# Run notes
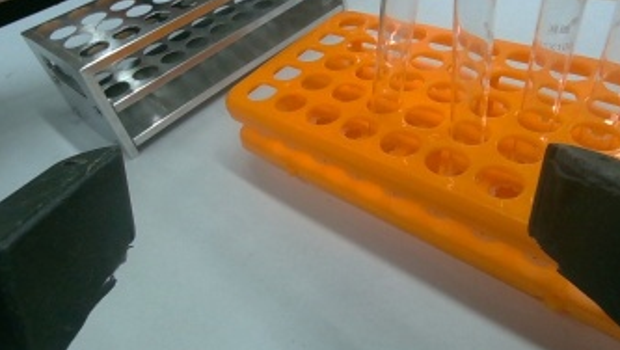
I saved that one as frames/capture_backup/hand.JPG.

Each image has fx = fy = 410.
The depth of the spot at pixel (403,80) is 20.6 cm.
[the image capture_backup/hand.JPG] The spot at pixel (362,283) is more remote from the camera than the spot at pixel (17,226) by 13.6 cm.
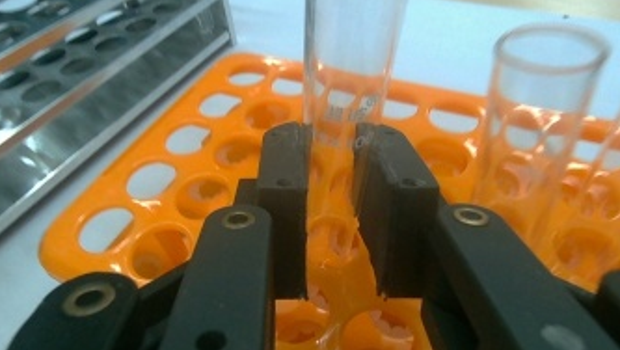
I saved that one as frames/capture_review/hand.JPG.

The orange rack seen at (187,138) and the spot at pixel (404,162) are 10.0 cm apart.
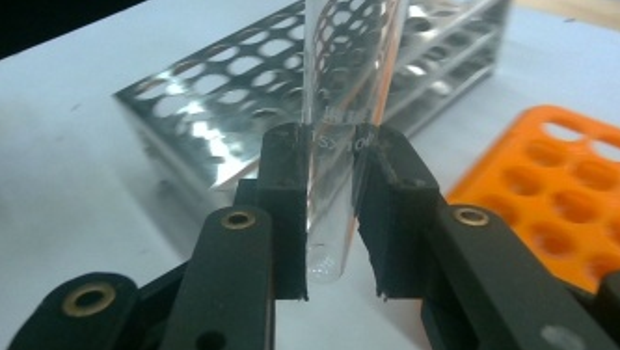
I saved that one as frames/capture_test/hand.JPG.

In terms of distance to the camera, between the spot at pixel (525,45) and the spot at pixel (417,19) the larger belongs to the spot at pixel (525,45).
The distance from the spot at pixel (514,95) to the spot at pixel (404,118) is 9.6 cm.
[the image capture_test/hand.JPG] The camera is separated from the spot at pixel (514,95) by 29.6 cm.
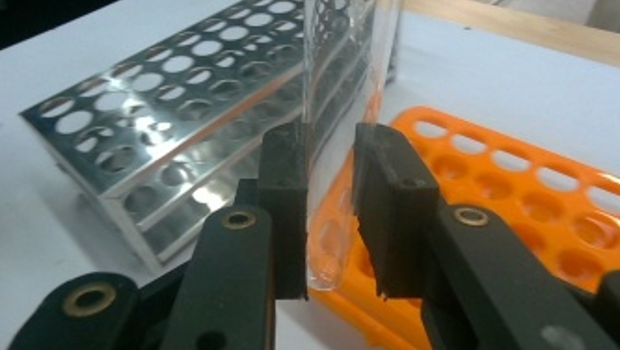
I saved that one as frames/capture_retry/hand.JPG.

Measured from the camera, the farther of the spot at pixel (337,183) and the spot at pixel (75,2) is the spot at pixel (75,2).
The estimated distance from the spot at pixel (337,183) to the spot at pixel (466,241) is 2.9 cm.
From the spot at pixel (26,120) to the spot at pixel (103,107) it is 4.4 cm.
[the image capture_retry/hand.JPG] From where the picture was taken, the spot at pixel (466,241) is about 6.9 cm away.
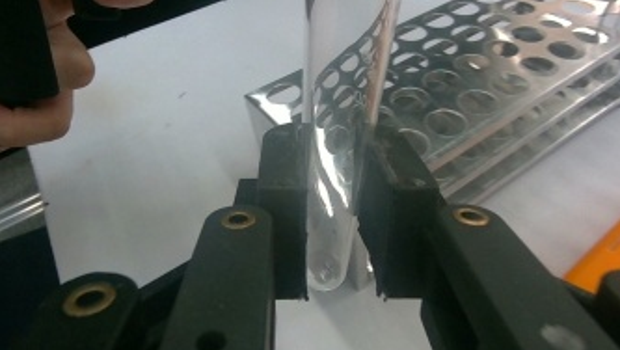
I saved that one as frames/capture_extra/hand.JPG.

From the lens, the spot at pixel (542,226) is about 23.5 cm away.
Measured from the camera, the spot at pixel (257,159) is 29.2 cm away.
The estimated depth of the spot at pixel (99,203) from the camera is 27.7 cm.
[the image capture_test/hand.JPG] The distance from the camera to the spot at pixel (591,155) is 19.0 cm.
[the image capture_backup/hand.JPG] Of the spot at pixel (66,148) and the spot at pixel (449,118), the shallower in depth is the spot at pixel (449,118).
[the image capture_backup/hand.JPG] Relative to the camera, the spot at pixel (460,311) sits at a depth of 17.8 cm.
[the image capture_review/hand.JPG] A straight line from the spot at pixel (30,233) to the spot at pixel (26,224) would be 0.7 cm long.
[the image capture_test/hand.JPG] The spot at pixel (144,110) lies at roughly 20.5 cm from the camera.
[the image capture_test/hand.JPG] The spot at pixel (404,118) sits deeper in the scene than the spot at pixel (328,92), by 18.7 cm.
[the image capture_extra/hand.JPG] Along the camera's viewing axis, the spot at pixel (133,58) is 40.2 cm out.
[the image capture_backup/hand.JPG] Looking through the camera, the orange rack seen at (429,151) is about 17.8 cm away.
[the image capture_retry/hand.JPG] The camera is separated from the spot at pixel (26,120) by 22.2 cm.
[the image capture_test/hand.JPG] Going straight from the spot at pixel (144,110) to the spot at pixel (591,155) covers 21.8 cm.
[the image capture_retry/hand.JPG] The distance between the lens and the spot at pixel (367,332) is 18.1 cm.
